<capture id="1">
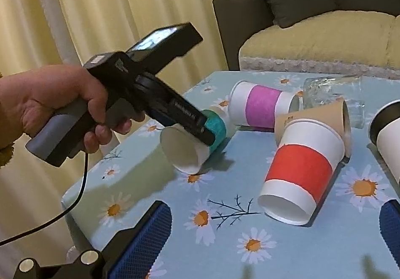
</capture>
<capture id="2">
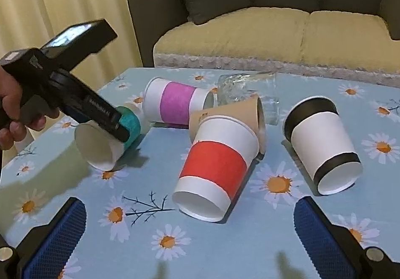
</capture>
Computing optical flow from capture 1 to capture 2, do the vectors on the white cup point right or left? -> left
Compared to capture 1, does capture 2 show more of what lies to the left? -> no
